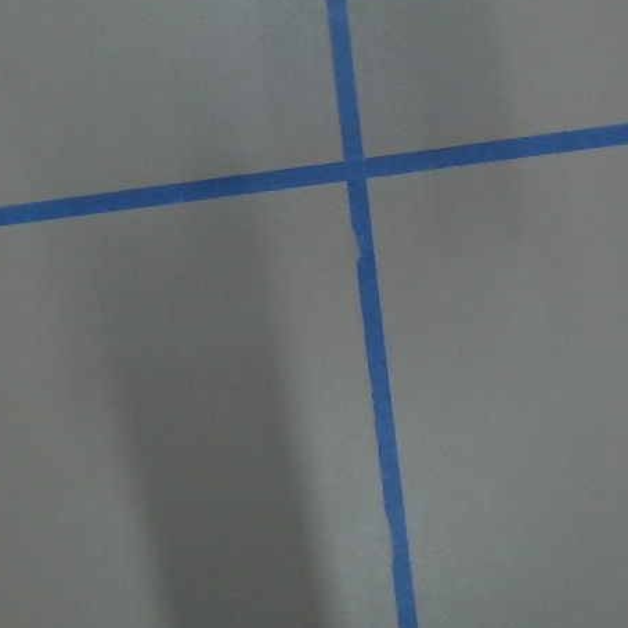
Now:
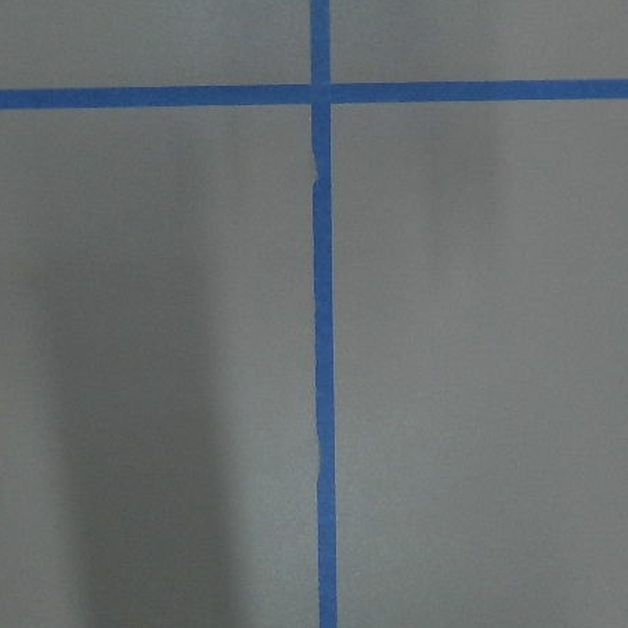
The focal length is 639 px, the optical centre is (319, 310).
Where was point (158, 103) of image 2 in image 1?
[195, 197]
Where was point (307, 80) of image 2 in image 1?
[341, 158]
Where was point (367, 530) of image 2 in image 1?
[447, 608]
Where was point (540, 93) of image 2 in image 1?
[580, 143]
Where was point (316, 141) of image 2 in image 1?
[354, 218]
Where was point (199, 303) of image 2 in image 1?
[254, 391]
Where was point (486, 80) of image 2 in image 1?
[522, 137]
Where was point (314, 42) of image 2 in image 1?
[343, 120]
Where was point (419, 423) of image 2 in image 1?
[491, 494]
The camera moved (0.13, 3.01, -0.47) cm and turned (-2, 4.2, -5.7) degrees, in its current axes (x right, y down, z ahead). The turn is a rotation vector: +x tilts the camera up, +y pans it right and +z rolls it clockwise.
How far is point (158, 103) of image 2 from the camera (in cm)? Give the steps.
Match in image 1: (195, 197)
Lens distortion: small
Without the rotation = (195, 197) rotated by (2, -4.2, 5.7) degrees = (158, 157)
Parallax in y = 157 - 103 = 54 px
Pixels from centre = 157 - 310 = -153 px
Depth = (focal length · move down - pixels from centre · move ahead) / parallax = (639 · 3.01 - (-153) · (-0.47)) / 54 = (1923.39 - 71.91) / 54 = 1851.48 / 54 = 34.3 cm
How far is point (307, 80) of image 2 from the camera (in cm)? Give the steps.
Match in image 1: (341, 158)
Lens distortion: small
Without the rotation = (341, 158) rotated by (2, -4.2, 5.7) degrees = (310, 135)
Parallax in y = 135 - 80 = 55 px
Pixels from centre = 135 - 310 = -175 px
Depth = (focal length · move down - pixels from centre · move ahead) / parallax = (639 · 3.01 - (-175) · (-0.47)) / 55 = (1923.39 - 82.25) / 55 = 1841.14 / 55 = 33.5 cm
